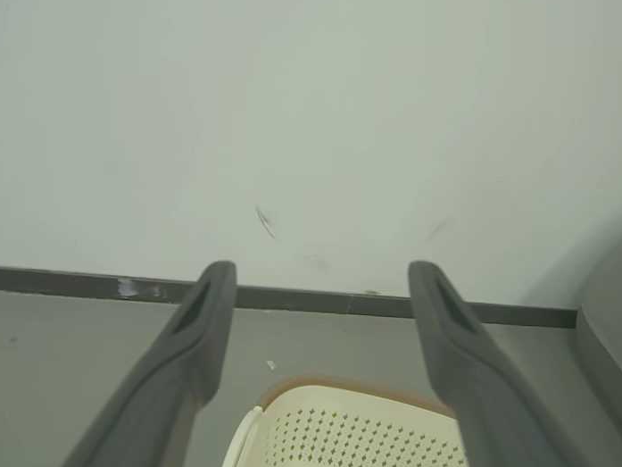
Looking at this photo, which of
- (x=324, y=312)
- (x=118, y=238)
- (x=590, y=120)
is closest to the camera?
(x=590, y=120)

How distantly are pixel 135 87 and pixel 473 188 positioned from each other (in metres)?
0.44

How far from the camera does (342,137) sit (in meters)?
0.54

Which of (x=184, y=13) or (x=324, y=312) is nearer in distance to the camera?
(x=184, y=13)

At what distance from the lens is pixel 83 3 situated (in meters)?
0.44

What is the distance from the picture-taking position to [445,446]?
465mm

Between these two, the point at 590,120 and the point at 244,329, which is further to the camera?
the point at 244,329

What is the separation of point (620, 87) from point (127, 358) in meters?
0.72

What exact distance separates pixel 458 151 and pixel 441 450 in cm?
35.1

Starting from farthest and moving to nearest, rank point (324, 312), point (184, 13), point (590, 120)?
point (324, 312) > point (590, 120) > point (184, 13)

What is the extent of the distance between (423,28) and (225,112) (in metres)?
0.24

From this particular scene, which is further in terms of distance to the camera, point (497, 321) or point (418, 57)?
point (497, 321)

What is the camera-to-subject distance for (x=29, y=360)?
58.8 cm

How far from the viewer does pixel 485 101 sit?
0.51 metres

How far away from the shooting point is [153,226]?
0.61 m

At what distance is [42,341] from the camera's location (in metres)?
0.61

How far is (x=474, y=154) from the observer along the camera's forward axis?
1.839 ft

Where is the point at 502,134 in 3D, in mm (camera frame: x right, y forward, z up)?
(244, 543, 125)

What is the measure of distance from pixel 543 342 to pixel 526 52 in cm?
50.5

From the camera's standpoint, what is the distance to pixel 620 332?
0.58 meters

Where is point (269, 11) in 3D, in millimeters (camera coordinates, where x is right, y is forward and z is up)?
(-42, 447, 229)

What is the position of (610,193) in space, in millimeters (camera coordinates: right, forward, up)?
(430, 604, 57)

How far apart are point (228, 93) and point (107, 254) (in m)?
0.31
